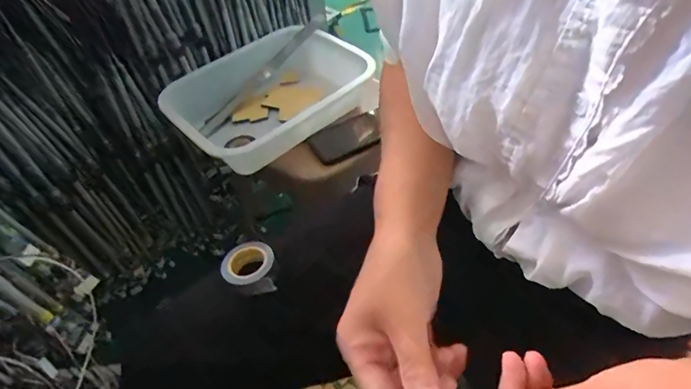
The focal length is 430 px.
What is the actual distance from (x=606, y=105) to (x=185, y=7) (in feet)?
2.313

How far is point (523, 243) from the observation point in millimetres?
324

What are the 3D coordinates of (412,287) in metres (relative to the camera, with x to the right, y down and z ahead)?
(0.043, 0.060, 0.278)

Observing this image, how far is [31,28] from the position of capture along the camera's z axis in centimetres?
52.3

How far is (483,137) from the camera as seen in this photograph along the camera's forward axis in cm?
27.0

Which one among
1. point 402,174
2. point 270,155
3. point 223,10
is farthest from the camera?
point 223,10

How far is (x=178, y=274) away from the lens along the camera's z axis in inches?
41.63

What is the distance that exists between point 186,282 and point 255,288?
0.775 m

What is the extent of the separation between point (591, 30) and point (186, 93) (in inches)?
26.93

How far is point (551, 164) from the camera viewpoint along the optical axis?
25.0 cm

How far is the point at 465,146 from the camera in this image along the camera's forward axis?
0.938 ft

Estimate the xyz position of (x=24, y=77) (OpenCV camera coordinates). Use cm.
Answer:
(-49.0, -17.9, 65.8)

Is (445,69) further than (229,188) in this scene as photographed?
No

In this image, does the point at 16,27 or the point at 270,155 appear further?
the point at 270,155

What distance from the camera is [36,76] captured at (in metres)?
0.670

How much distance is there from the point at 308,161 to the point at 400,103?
0.766 m

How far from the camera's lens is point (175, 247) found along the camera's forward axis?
40.06 inches

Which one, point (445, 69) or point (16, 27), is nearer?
point (445, 69)

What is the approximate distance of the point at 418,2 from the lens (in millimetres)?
261

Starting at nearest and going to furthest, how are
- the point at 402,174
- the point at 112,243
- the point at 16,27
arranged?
the point at 402,174, the point at 16,27, the point at 112,243

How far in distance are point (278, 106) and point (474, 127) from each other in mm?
590

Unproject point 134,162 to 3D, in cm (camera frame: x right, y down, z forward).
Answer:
(-44.2, -6.7, 90.1)

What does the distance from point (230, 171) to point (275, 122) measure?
21.8 centimetres
